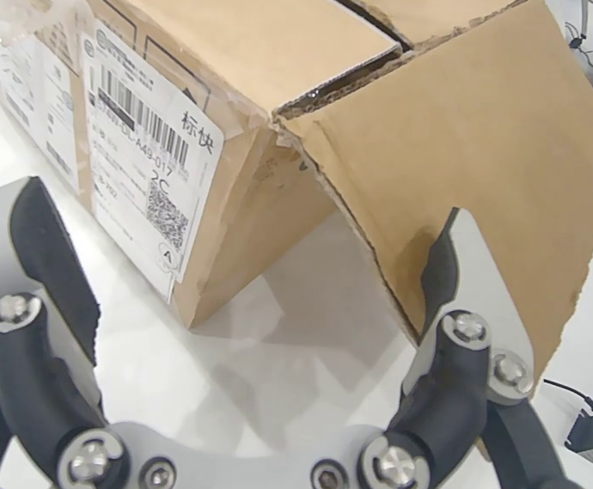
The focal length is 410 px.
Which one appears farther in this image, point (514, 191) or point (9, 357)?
point (514, 191)

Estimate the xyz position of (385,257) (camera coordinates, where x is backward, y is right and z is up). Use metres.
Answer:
(-0.128, 0.026, -0.003)

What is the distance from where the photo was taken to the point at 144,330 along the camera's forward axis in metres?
0.23

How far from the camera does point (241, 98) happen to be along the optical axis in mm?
120

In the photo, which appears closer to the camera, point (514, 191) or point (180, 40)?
point (180, 40)

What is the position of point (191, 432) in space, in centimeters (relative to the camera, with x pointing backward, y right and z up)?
(-22.1, -5.5, -9.9)

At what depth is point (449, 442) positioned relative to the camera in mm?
73

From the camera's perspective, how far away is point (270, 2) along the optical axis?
15.1cm

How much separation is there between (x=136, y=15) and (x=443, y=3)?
0.21m

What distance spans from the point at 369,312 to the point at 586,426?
106.4 cm

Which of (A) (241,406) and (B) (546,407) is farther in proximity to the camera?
(B) (546,407)

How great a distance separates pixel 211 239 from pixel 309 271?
13.4cm

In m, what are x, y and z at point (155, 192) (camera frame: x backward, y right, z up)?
(-0.179, -0.063, 0.023)

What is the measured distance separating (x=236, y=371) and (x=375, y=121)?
0.17 m

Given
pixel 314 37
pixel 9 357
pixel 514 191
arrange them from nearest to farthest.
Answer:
pixel 9 357 < pixel 314 37 < pixel 514 191

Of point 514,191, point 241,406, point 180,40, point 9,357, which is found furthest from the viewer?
point 241,406

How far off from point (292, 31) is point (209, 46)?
0.04 m

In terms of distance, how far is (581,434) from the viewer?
105.9cm

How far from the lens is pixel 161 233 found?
0.646ft

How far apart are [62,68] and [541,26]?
0.979 ft

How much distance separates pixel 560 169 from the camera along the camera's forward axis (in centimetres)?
22.1

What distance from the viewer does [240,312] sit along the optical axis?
10.28 inches

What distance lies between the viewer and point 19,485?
181mm
